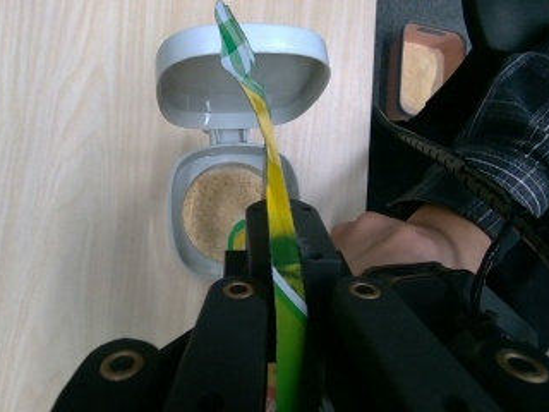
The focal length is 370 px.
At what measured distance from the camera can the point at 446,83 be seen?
0.555 meters

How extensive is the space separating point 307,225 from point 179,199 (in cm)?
12.9

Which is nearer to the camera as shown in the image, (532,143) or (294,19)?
(532,143)

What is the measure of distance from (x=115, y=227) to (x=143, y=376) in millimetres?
254

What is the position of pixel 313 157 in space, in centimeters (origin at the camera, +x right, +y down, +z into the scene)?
(3.3, -4.2, 32.7)

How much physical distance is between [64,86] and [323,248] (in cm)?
28.7

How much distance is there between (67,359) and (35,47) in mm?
247

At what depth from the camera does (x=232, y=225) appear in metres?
0.222

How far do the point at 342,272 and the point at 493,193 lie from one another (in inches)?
8.69

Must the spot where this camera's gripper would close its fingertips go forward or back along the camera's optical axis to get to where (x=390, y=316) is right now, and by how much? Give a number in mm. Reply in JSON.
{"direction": "back", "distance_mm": 49}

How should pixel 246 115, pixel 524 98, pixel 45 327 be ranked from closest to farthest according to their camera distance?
pixel 246 115
pixel 45 327
pixel 524 98

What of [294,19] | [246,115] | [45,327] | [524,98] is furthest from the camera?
[294,19]

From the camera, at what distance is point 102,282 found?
10.96 inches

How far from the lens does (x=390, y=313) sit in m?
0.066

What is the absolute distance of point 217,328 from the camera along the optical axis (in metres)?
0.062

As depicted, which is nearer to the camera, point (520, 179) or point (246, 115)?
point (246, 115)

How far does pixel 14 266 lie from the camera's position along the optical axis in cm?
26.6

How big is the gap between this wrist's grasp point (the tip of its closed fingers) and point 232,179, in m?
0.114

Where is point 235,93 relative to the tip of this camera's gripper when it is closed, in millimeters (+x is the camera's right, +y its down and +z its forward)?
(-20, -63, 70)

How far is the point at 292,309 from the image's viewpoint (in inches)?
3.03

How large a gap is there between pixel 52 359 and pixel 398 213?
297mm

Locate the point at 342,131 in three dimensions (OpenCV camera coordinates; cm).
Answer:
(5.9, -6.6, 33.5)

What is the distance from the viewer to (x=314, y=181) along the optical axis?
0.326 m

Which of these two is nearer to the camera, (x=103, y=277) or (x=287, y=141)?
(x=103, y=277)

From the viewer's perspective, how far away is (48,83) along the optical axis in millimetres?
283

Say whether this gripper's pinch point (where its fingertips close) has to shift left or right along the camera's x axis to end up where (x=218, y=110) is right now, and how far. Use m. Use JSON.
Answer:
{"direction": "left", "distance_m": 0.031}

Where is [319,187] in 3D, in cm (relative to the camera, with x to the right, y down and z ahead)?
(3.8, -1.6, 32.6)
